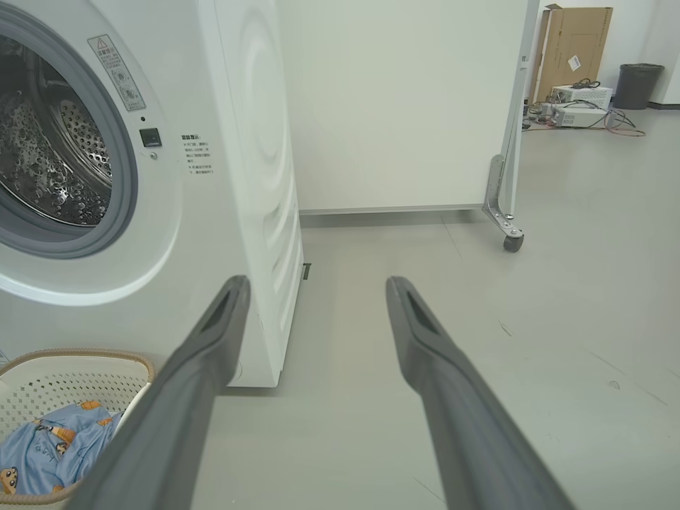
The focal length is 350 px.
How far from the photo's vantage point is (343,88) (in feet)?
3.237

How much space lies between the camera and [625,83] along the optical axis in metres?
2.628

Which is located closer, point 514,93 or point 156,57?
point 156,57

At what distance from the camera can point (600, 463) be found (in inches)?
20.58

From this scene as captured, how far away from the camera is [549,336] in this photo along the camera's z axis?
0.759 m

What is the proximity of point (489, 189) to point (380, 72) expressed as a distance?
48.3cm

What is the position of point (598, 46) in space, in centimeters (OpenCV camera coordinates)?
(184.3, -148.9, 271.2)

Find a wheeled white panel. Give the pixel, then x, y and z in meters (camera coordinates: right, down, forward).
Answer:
(404, 107), at (0.173, -0.409, 1.016)

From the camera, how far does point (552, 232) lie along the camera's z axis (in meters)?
1.154

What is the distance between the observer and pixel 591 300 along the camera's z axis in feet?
2.813

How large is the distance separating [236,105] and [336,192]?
2.334ft

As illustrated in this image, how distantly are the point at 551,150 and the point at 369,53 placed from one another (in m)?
1.426

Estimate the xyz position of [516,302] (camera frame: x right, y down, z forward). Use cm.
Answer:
(41.0, 11.2, 85.7)

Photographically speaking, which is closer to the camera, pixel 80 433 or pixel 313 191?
pixel 80 433

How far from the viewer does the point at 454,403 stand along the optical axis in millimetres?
72

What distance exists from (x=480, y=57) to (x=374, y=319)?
72.7 cm

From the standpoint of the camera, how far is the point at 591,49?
8.927 feet

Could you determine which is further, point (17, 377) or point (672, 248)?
point (672, 248)
